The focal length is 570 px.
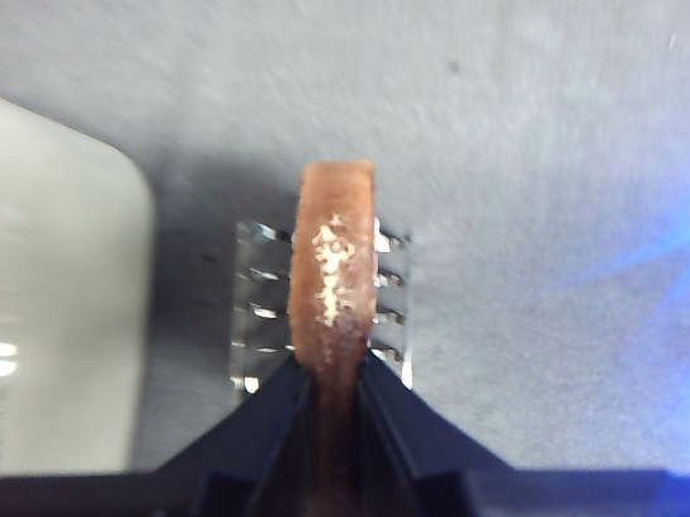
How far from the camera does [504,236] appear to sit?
0.29m

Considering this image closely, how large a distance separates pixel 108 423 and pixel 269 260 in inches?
4.47

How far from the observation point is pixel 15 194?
0.21 m

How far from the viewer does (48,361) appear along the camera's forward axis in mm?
230

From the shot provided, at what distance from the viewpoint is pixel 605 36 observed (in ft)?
0.94

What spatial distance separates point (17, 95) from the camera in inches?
13.71

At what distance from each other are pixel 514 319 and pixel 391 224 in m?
0.08

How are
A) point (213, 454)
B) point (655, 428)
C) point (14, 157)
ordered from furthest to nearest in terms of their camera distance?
point (655, 428) → point (14, 157) → point (213, 454)

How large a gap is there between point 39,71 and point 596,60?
1.038 feet

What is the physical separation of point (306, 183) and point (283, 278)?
0.639ft

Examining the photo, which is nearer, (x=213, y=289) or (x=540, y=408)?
(x=540, y=408)

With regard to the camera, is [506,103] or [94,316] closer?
[94,316]

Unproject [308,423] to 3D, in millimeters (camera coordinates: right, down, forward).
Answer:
(-7, 32, 112)

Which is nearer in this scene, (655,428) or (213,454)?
(213,454)

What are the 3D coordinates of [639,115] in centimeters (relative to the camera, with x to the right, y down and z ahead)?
(14.4, -7.0, 28.4)

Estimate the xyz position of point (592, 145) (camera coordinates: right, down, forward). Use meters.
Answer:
(0.122, -0.056, 0.287)

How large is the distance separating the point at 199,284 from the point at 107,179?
8.1 cm

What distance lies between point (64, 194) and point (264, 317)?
0.12m

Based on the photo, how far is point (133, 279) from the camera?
28.9 centimetres

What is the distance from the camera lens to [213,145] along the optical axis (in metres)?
0.32

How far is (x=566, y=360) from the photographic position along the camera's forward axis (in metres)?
0.29

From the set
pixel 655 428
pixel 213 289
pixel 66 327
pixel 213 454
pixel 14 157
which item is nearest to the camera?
pixel 213 454

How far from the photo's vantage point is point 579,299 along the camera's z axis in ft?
0.94
